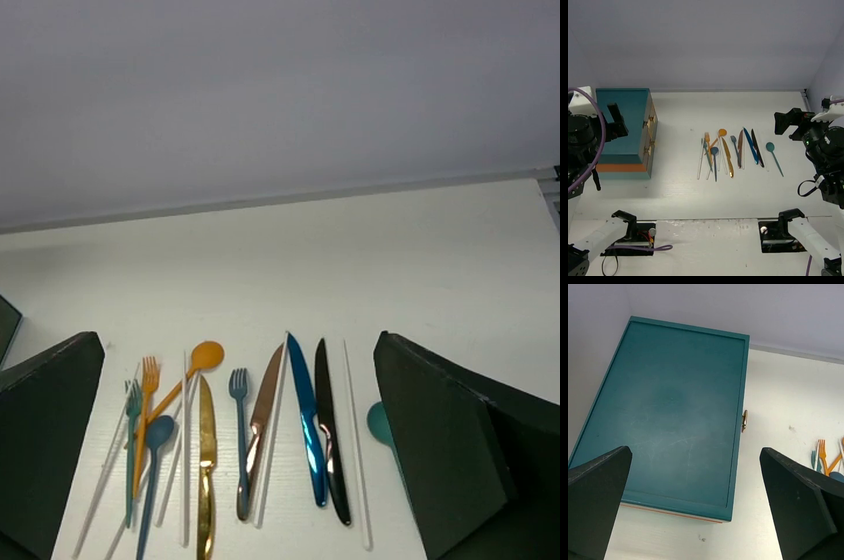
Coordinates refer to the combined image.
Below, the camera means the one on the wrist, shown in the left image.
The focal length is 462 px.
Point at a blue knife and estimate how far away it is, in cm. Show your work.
Pixel: (307, 426)
Endpoints: (294, 338), (325, 505)
Apparent size = sqrt((325 - 294)**2 + (505 - 338)**2) = 170 px
True size ~ 20.0 cm
Distance from the camera = focal length * true size / apparent size = 462 * 20.0 / 170 = 54.4 cm
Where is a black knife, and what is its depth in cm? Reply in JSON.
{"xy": [329, 444], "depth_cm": 50.8}
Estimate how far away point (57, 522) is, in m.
0.116
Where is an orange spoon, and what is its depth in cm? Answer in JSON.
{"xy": [207, 354], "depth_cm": 61.2}
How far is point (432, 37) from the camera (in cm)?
55.2
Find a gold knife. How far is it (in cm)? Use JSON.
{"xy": [205, 467], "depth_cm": 52.5}
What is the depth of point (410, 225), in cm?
66.8
